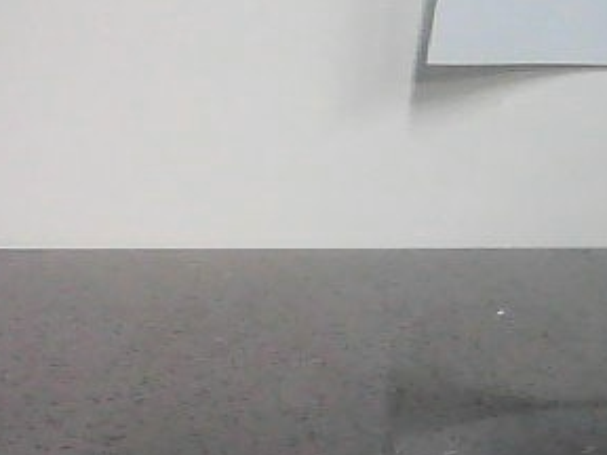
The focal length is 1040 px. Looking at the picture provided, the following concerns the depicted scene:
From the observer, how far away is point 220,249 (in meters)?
0.67

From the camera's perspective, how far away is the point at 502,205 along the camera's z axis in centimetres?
69.0

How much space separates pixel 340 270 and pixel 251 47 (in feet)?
0.48

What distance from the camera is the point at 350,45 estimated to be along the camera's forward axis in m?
0.65

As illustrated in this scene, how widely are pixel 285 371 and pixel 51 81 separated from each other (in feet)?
0.83

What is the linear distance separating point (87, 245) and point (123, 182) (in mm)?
48

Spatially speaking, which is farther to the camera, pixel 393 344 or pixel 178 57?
pixel 178 57

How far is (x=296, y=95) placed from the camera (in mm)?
652

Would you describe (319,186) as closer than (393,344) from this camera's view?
No

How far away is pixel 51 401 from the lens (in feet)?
1.45

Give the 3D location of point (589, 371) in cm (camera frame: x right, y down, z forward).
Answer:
(13.2, 6.9, 51.1)

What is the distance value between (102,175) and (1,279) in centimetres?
9.6

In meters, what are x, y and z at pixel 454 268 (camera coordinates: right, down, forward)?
(0.091, 0.026, 0.652)

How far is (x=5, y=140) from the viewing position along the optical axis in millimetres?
631

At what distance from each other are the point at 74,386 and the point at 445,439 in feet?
0.53

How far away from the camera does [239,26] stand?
0.64 m

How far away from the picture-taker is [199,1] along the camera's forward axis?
62.9 cm

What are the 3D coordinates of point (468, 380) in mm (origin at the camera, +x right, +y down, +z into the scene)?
(75, 71, 492)

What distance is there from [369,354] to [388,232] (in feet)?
0.59

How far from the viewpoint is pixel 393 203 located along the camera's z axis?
680mm
